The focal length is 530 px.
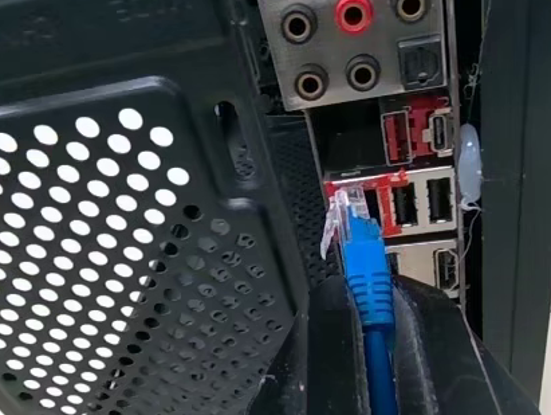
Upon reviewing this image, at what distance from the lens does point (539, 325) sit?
144mm

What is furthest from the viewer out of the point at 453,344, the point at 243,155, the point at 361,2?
the point at 243,155

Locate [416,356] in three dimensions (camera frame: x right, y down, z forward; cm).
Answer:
(1.8, 1.9, 6.6)

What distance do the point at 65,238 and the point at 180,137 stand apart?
0.151 ft

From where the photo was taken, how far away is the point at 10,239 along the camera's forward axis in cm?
14.5

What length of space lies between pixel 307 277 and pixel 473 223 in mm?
46

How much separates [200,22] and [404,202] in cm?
6.3

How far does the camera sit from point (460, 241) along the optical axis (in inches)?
5.35

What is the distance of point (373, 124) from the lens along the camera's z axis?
0.421 ft

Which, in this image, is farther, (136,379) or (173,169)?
(136,379)

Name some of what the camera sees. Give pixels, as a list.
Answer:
- port (373, 203)
- blue cable (372, 306)

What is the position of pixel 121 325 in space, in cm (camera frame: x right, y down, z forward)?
(-4.7, 3.6, 16.1)

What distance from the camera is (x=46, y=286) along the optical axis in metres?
0.154

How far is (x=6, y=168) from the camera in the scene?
0.434 ft

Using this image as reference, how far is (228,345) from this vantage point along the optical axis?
164mm

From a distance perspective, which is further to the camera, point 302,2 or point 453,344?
point 302,2

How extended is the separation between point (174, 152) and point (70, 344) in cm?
8.0

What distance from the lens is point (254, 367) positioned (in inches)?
6.65
